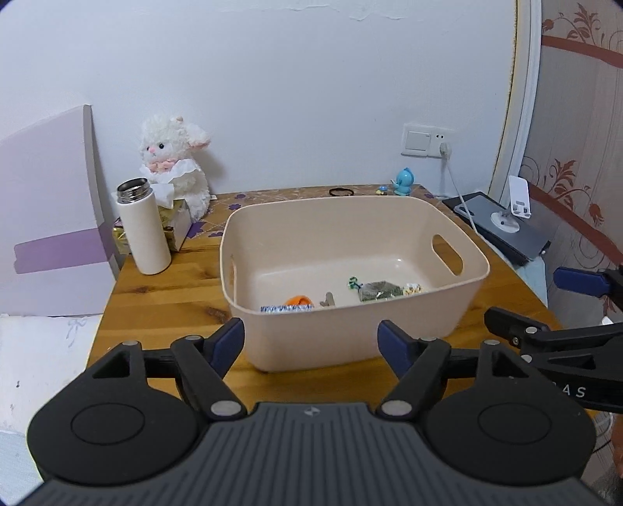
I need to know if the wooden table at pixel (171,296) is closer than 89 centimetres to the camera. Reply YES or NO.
YES
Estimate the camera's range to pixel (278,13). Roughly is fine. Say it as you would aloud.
forty-six centimetres
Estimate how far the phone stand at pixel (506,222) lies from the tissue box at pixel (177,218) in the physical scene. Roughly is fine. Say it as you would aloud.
eighty-two centimetres
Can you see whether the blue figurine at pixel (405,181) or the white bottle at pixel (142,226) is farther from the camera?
the blue figurine
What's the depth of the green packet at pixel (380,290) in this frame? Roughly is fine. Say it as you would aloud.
thirty-nine centimetres
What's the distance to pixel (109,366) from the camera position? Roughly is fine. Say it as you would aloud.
seven centimetres
